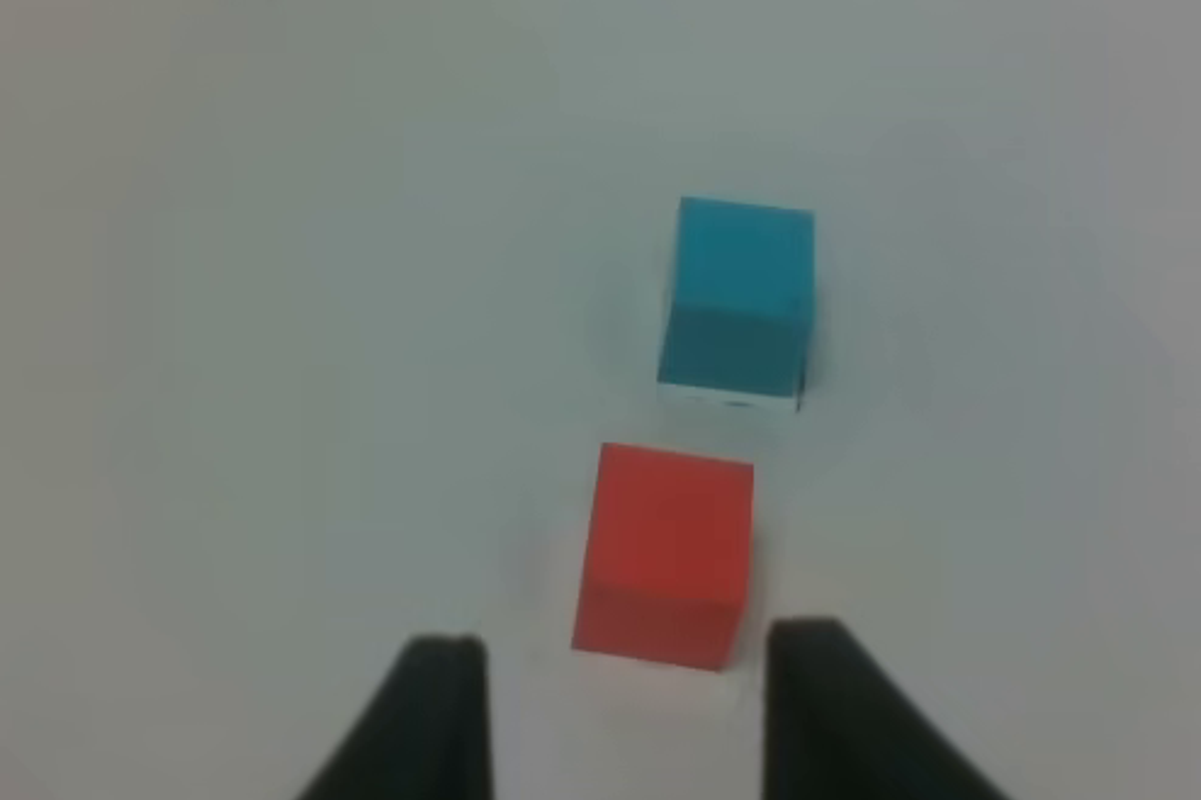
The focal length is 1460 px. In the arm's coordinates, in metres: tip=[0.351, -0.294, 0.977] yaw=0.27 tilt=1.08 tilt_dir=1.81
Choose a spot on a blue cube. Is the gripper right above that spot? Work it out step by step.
Blue cube: at (745, 302)
Where the gripper would land: below the picture
Error right in the picture ≈ 0.059 m
Error up in the picture ≈ 0.207 m
Picture right, in the arm's axes = (cos(yaw), sin(yaw)) = (cos(0.27), sin(0.27)) = (0.964, 0.267)
Picture up, in the arm's axes = (-sin(yaw), cos(yaw)) = (-0.267, 0.964)
Move = error right * picture right + error up * picture up = 0.059 * (0.964, 0.267) + 0.207 * (-0.267, 0.964) = (0.002, 0.215) m
New position = tip + move = (0.351, -0.294) + (0.002, 0.215) = (0.353, -0.079) m
Length of the move = sqrt(0.002^2 + 0.215^2) = 0.215 m
Lined up (within 0.02 m)? 0.215 >= 0.02, so no
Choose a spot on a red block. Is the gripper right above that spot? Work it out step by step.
Red block: at (664, 579)
Where the gripper would land: below the picture
Error right in the picture ≈ 0.032 m
Error up in the picture ≈ 0.120 m
Picture right, in the arm's axes = (cos(yaw), sin(yaw)) = (cos(0.27), sin(0.27)) = (0.964, 0.267)
Picture up, in the arm's axes = (-sin(yaw), cos(yaw)) = (-0.267, 0.964)
Move = error right * picture right + error up * picture up = 0.032 * (0.964, 0.267) + 0.120 * (-0.267, 0.964) = (-0.001, 0.124) m
New position = tip + move = (0.351, -0.294) + (-0.001, 0.124) = (0.350, -0.170) m
Length of the move = sqrt((-0.001)^2 + 0.124^2) = 0.124 m
Lined up (within 0.02 m)? 0.124 >= 0.02, so no
